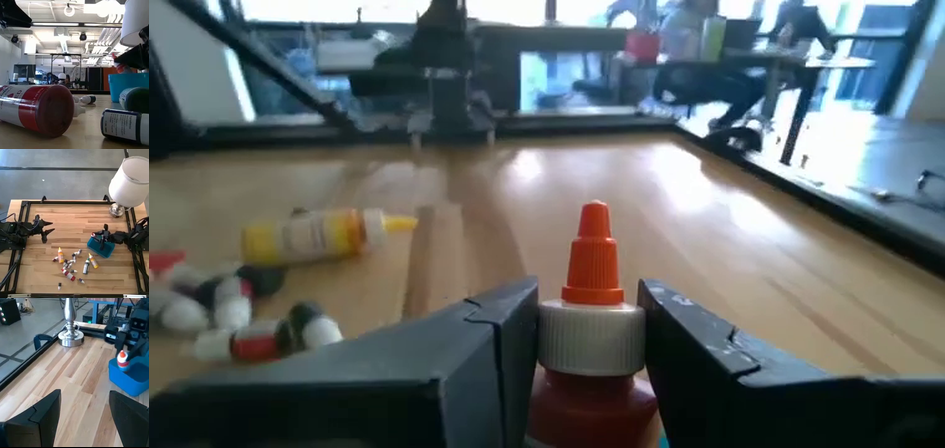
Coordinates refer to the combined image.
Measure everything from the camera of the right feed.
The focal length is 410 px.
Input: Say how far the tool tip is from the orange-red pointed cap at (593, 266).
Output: approx. 0.014 m
